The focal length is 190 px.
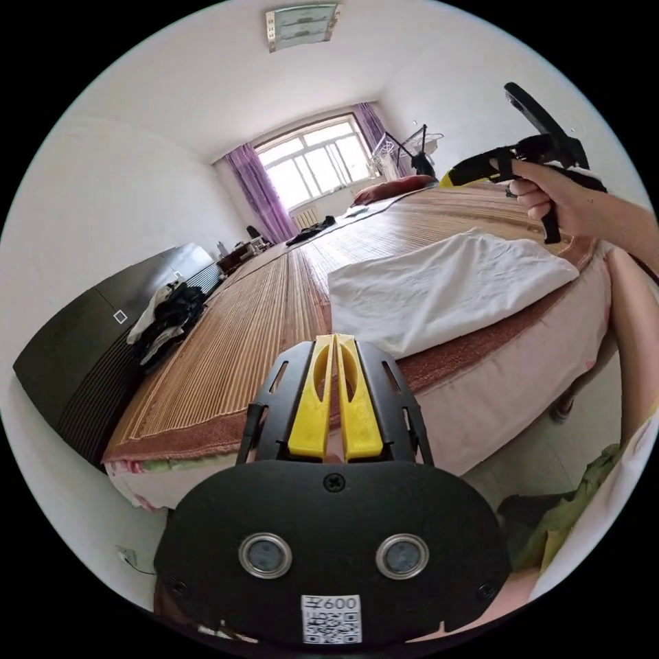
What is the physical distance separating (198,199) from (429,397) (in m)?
4.377

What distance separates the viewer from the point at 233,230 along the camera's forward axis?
11.972 feet

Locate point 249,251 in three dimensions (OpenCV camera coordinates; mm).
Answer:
(-1249, -1264, 2606)

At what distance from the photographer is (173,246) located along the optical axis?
1.811 m

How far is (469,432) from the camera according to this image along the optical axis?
17.3cm

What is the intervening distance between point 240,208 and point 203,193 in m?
1.397

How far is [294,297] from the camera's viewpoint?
612 mm

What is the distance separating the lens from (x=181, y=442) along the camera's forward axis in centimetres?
29.4

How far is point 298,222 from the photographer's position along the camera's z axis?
180.60 inches

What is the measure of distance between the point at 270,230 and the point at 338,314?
16.731 ft

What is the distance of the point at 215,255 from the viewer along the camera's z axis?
270.2 centimetres

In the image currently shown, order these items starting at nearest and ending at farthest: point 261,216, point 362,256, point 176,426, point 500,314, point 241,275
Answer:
point 500,314, point 176,426, point 362,256, point 241,275, point 261,216

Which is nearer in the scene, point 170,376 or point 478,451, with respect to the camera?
point 478,451

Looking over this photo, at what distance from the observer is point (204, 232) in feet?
8.487

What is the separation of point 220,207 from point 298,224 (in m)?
2.058

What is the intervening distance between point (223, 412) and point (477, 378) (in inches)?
16.68

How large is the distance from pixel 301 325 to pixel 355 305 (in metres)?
0.141

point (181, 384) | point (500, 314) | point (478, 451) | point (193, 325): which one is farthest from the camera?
point (193, 325)

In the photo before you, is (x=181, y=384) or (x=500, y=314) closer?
(x=500, y=314)

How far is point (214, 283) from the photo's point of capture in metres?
2.199

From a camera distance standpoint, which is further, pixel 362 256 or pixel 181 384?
pixel 362 256

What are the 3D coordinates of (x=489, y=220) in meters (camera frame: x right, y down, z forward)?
(0.549, -0.404, 0.476)

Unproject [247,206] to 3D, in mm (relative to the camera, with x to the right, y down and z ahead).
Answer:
(-2182, -3294, 4057)
